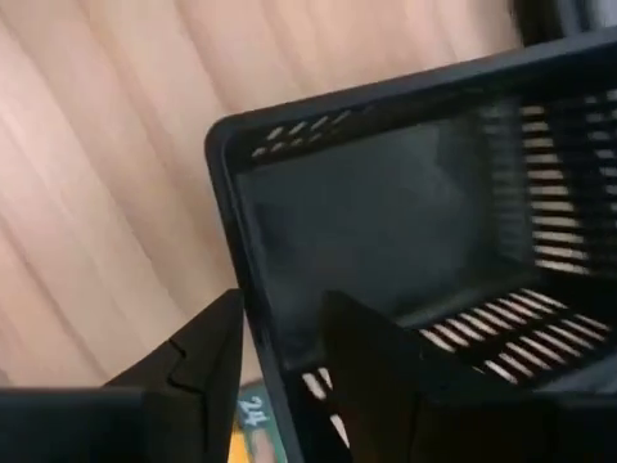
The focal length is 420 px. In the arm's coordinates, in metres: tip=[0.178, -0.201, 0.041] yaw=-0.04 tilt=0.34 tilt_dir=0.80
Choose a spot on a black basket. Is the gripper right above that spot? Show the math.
Black basket: at (444, 192)
Where the gripper would land: (246, 266)
Error right in the image: about 0.087 m
Error up in the image: about 0.028 m
Image right, in the arm's axes = (cos(yaw), sin(yaw)) = (cos(-0.04), sin(-0.04)) = (0.999, -0.040)
Image up, in the arm's axes = (-sin(yaw), cos(yaw)) = (0.040, 0.999)
Move = error right * image right + error up * image up = 0.087 * (0.999, -0.040) + 0.028 * (0.040, 0.999) = (0.088, 0.024) m
New position = tip + move = (0.178, -0.201) + (0.088, 0.024) = (0.266, -0.177) m
Length of the move = sqrt(0.088^2 + 0.024^2) = 0.091 m
Lined up (within 0.02 m)? 0.091 >= 0.02, so no
